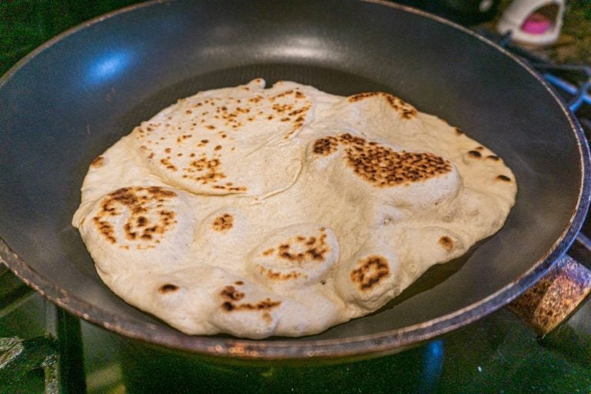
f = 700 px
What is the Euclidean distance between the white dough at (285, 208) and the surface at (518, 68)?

That's roughly 6.5 inches.

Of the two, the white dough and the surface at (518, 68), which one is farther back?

The surface at (518, 68) is the farther one.

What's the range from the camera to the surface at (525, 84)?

I'd estimate 15.6 inches.

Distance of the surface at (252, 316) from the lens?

About 11.6 inches from the camera.

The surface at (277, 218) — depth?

13.5 inches or so.

